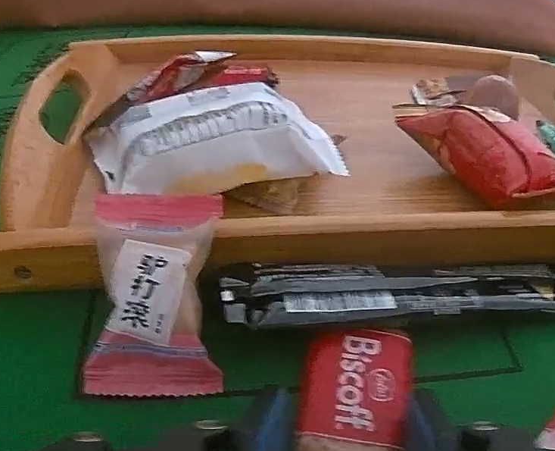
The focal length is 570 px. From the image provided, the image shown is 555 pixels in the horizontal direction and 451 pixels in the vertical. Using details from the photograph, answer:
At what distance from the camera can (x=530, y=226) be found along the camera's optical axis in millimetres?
219

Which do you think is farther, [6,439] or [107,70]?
[107,70]

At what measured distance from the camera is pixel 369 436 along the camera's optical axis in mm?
144

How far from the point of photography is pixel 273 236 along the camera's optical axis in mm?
207

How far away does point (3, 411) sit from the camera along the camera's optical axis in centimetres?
16.7

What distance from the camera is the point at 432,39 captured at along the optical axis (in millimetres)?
548

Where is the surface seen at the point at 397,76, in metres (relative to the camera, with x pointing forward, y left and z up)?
(0.404, -0.087, 0.112)

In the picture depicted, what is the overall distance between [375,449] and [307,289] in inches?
2.64

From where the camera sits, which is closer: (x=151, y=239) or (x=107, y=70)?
(x=151, y=239)

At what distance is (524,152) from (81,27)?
1.513 ft

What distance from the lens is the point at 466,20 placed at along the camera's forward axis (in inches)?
21.39

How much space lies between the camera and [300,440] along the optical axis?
14.7 cm

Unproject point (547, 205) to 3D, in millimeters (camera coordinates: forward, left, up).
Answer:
(257, -132, 12)

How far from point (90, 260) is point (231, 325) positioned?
0.189 feet

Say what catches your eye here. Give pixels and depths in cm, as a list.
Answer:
- white packet (209, 136): 23.0 cm
- pink-ended packet (152, 295): 17.6 cm
- red packet (493, 151): 24.3 cm
- long black wrapper (398, 295): 19.6 cm
- red Biscoff biscuit (357, 393): 15.8 cm
- wooden tray (353, 234): 21.1 cm

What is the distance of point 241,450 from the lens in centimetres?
10.1

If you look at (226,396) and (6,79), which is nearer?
(226,396)
